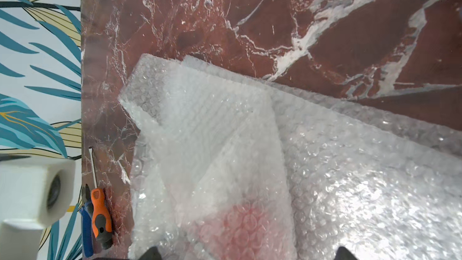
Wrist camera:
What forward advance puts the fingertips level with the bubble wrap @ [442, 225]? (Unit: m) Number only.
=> 0.034
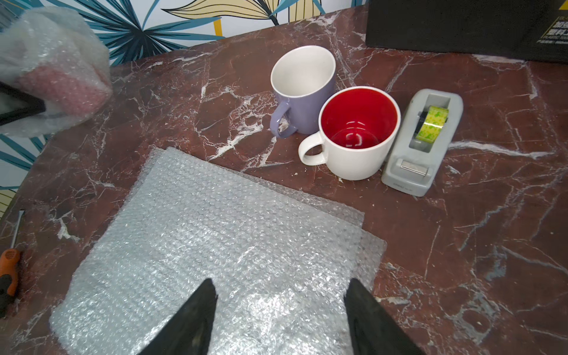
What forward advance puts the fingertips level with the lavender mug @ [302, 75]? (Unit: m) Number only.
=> 0.276
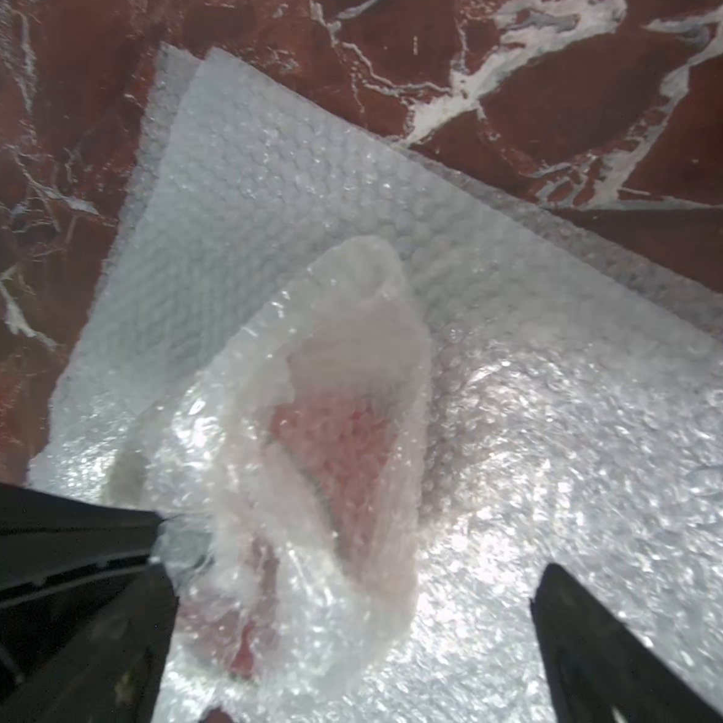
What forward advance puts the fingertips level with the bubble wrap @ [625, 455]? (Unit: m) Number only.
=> 0.074
